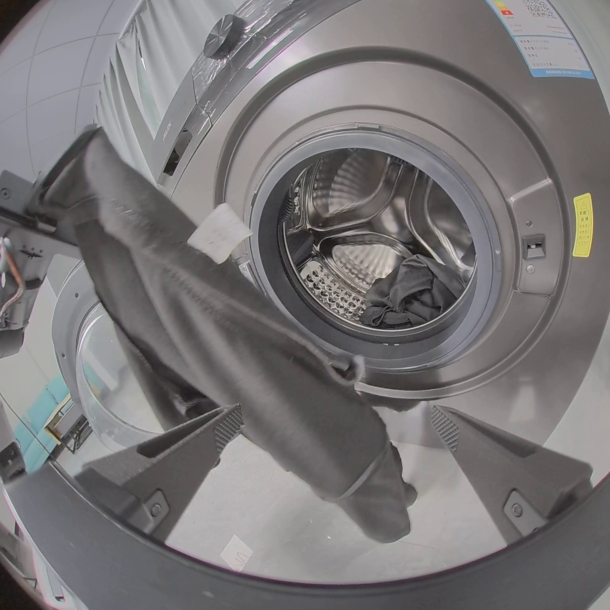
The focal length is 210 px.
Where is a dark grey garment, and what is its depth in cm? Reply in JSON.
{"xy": [420, 289], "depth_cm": 34.6}
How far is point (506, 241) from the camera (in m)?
0.147
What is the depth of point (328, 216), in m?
0.536
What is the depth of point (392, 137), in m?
0.142
